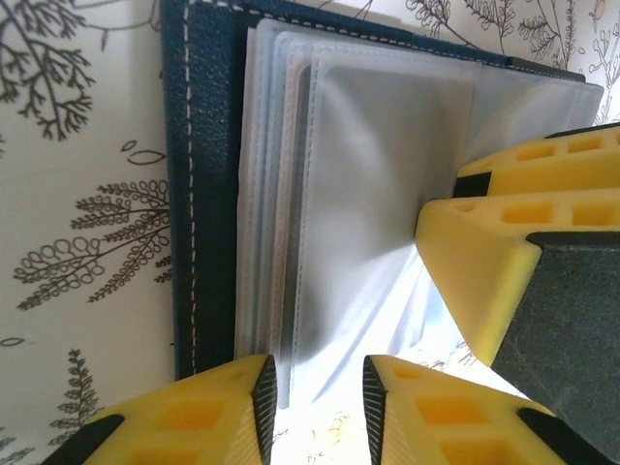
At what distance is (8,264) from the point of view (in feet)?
0.199

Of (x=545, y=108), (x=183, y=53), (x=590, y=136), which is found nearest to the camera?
(x=183, y=53)

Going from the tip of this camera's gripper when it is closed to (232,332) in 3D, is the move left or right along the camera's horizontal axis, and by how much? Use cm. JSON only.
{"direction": "left", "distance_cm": 2.1}

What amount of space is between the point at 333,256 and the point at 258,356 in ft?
0.096

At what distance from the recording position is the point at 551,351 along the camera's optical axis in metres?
0.078

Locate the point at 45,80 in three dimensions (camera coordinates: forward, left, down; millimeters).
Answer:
(56, 40, -23)

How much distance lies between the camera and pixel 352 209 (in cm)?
9.0

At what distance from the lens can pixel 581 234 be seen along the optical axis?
0.223 ft

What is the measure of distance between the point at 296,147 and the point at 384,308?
0.203 feet

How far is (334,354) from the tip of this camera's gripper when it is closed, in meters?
0.015

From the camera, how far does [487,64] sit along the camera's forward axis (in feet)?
0.363

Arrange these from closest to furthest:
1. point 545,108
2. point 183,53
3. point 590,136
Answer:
1. point 183,53
2. point 590,136
3. point 545,108

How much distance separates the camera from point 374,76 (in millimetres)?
80

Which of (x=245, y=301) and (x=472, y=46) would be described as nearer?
(x=245, y=301)

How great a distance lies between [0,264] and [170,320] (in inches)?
1.27

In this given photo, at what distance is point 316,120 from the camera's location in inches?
2.93

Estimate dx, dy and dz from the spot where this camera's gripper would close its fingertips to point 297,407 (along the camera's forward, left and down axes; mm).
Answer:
(17, 6, 17)

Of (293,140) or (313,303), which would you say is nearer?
(293,140)

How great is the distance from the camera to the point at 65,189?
0.203 feet

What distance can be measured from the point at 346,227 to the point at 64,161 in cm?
5.8

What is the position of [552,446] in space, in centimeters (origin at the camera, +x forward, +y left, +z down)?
(5.3, -3.4, 3.0)

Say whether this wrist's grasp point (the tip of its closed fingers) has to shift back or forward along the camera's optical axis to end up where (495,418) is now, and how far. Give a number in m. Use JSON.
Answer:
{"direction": "back", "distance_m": 0.034}

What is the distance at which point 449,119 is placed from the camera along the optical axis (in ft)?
0.338

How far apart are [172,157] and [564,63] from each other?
0.505 feet

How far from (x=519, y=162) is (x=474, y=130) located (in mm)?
16

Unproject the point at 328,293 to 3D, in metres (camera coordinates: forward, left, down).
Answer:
(0.096, -0.004, 0.015)

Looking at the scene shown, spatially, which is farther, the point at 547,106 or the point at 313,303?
the point at 547,106
